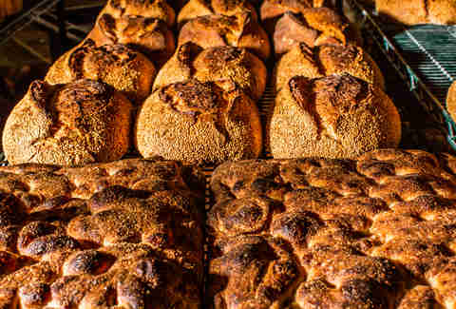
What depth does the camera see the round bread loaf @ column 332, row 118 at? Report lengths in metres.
0.980 metres

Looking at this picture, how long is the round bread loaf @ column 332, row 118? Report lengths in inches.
8.3 inches

